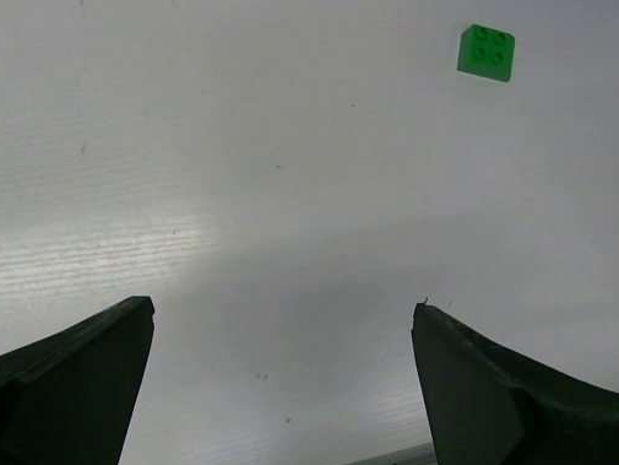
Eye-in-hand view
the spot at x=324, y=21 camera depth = 38.6 cm
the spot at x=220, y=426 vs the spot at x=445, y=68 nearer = the spot at x=220, y=426
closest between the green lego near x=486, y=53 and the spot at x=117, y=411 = the spot at x=117, y=411
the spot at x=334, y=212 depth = 37.8 cm
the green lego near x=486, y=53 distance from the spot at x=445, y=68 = 3.2 cm
